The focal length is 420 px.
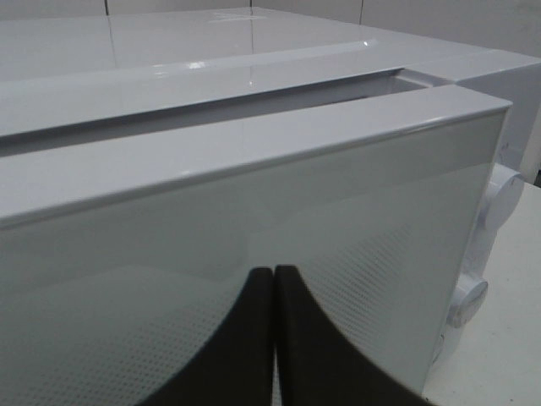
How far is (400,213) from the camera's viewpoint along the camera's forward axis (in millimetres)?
149

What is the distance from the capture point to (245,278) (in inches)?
4.77

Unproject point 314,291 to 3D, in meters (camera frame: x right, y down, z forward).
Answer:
(0.015, 0.036, 0.140)

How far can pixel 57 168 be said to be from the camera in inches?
3.87

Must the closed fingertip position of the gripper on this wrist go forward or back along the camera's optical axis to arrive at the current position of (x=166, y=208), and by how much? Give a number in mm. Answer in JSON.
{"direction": "back", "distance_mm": 21}

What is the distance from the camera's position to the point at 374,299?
164 millimetres

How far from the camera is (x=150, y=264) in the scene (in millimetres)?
103

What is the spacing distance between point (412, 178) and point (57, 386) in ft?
0.395

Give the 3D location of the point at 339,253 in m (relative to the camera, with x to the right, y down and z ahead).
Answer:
(0.024, 0.023, 0.139)

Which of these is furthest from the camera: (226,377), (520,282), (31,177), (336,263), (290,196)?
(520,282)

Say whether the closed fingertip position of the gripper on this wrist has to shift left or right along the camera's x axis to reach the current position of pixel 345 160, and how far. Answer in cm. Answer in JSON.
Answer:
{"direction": "right", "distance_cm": 2.3}

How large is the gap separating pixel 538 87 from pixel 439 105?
0.385ft

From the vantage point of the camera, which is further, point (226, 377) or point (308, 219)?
point (308, 219)

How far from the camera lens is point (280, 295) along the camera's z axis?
0.324 feet

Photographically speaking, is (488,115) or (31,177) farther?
(488,115)

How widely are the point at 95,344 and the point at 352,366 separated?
6.7 centimetres

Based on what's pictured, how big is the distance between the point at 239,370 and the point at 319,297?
0.076 meters

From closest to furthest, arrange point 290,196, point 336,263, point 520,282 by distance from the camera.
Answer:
point 290,196, point 336,263, point 520,282

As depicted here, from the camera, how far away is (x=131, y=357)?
4.40 inches

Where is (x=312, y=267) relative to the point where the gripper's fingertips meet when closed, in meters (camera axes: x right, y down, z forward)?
(0.014, -0.005, 0.014)

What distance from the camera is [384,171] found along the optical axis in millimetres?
134

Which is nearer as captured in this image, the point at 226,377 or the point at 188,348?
the point at 226,377

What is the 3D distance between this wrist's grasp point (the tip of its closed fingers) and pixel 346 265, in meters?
0.036

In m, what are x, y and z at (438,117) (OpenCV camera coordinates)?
(0.056, -0.022, 0.139)

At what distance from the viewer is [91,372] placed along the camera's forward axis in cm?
10.7

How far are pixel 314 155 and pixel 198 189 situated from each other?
0.034m

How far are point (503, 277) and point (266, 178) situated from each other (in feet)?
1.408
